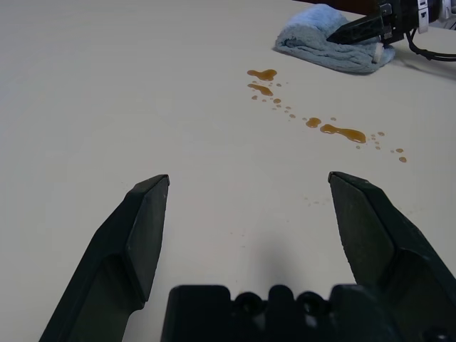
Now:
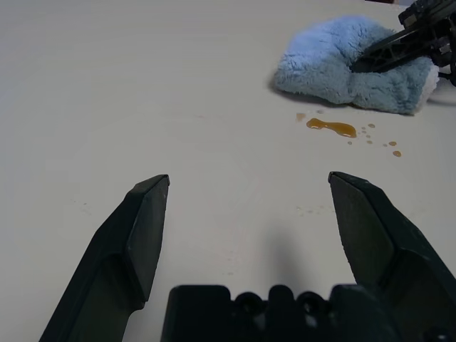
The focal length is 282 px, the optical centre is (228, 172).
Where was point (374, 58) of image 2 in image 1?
moved
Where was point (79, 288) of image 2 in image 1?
on the gripper
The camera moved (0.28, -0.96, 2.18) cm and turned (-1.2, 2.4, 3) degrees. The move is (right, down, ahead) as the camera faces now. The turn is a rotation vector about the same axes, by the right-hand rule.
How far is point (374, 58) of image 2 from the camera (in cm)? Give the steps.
Match in image 1: it moved, so can't triangulate
Depth ~ 29.5 cm
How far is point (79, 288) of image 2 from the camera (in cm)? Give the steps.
Match in image 1: it moves with the camera, so can't triangulate
Depth ~ 6.7 cm
